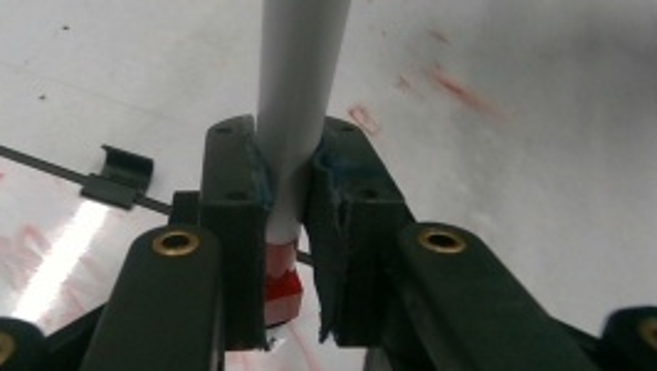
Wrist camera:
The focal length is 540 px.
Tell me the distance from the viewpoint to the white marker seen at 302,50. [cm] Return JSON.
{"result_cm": 8.3}

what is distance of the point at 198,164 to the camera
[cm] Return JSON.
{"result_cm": 17.2}

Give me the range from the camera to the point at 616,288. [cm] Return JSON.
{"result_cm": 18.6}

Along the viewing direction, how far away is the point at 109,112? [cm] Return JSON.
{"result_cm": 17.5}

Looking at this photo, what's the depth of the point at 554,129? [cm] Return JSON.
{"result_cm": 22.4}

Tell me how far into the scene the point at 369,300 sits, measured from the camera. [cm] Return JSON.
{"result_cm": 8.7}

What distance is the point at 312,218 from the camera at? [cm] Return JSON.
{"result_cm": 10.2}

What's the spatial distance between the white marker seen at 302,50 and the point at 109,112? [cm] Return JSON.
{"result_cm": 11.6}

